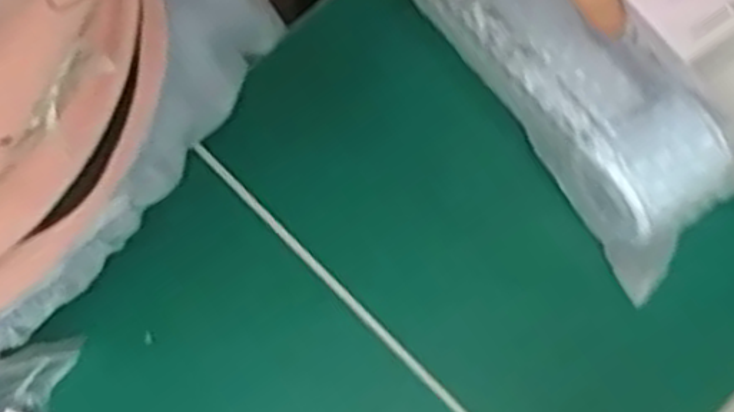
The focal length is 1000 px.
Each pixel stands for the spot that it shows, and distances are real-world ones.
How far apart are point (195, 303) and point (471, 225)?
0.492ft

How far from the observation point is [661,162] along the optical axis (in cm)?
45.0

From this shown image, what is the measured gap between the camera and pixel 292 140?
0.540 metres

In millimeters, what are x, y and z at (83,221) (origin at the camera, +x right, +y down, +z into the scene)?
(-112, 6, 402)

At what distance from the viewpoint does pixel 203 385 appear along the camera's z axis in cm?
51.4

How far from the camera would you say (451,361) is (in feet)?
1.721

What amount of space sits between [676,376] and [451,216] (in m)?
0.141

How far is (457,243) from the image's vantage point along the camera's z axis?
1.749 ft

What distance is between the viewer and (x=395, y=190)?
53.9 cm

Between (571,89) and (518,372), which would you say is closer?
(571,89)

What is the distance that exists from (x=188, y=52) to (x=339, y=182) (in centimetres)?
11.9

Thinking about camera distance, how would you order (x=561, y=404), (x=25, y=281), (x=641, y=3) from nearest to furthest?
(x=25, y=281)
(x=641, y=3)
(x=561, y=404)

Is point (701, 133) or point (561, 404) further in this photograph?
point (561, 404)

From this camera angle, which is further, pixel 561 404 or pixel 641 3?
pixel 561 404

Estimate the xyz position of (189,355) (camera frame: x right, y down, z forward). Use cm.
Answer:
(-9.0, 7.6, 51.4)

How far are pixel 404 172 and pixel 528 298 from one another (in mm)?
94

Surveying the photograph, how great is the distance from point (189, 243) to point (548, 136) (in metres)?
0.193

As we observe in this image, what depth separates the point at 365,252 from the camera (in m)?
0.536

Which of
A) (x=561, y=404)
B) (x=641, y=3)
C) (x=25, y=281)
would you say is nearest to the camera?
(x=25, y=281)

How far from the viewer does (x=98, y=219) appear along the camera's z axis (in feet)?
1.351

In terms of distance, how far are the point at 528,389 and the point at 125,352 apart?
0.204 meters

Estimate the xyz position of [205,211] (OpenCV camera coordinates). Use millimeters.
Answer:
(-84, 2, 525)

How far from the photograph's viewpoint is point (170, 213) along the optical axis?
1.707ft
